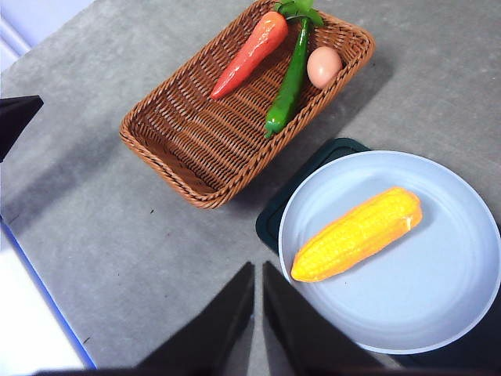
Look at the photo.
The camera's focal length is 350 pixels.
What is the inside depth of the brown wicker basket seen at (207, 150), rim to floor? around 52 mm
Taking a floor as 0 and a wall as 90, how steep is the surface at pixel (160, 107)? around 74°
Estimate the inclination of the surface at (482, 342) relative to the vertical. around 89°
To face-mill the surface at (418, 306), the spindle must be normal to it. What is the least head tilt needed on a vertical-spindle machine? around 2°
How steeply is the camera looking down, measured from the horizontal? around 59°
